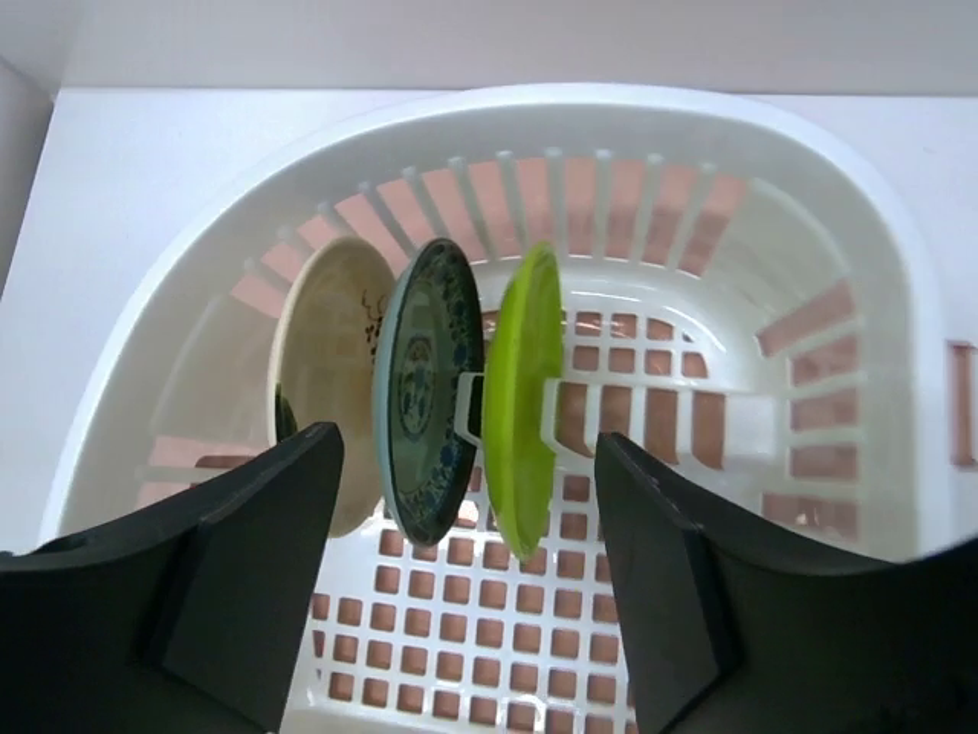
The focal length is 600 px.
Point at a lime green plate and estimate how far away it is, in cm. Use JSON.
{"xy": [527, 343], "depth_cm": 24.3}
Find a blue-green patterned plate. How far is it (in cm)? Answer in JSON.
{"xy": [430, 343], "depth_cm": 30.1}
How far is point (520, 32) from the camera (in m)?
0.368
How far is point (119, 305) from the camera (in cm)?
44.4
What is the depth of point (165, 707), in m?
0.075
